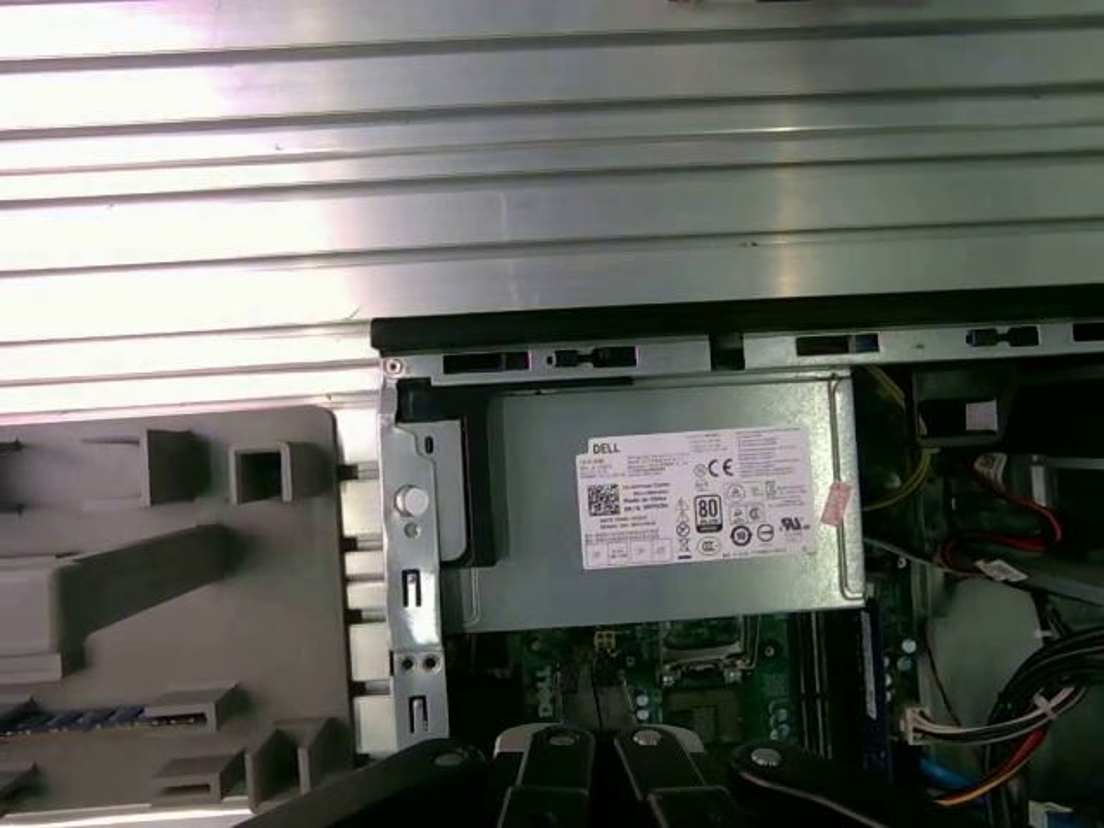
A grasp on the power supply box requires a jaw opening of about eight centimetres.
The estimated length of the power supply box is twelve centimetres.
